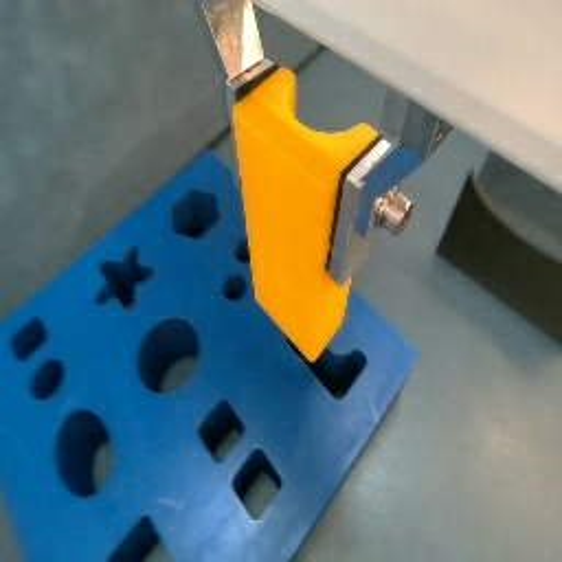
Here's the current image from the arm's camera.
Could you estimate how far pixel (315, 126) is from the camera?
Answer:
around 40.7 centimetres
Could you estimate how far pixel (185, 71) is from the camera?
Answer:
around 37.3 centimetres
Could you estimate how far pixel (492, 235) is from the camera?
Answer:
around 27.2 centimetres
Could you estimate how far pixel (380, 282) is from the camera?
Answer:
around 31.2 centimetres
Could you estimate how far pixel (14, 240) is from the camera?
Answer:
around 30.0 centimetres
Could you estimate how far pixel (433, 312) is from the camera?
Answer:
around 29.6 centimetres
